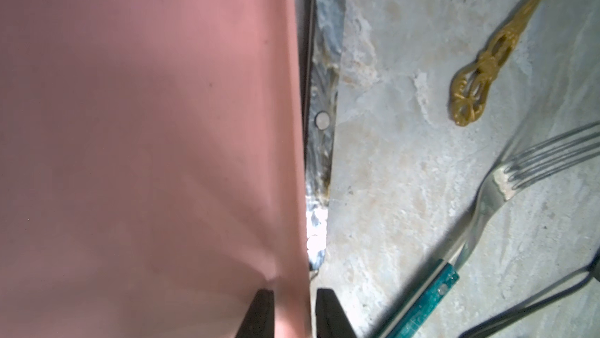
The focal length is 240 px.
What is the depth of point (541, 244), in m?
0.175
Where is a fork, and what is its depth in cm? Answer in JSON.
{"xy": [568, 149], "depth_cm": 16.7}
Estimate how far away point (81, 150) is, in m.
0.073
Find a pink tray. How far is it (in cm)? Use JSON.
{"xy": [133, 221], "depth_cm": 8.1}
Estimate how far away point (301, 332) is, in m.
0.097
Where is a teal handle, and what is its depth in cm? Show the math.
Pixel: (409, 323)
Edges: (401, 307), (421, 324)
Span in pixels = sqrt((421 - 401)^2 + (324 - 307)^2) = 26 px
True span: about 1.5 cm
Distance from the camera = focal length * true span / span in pixels = 240 * 1.5 / 26 = 13.8 cm
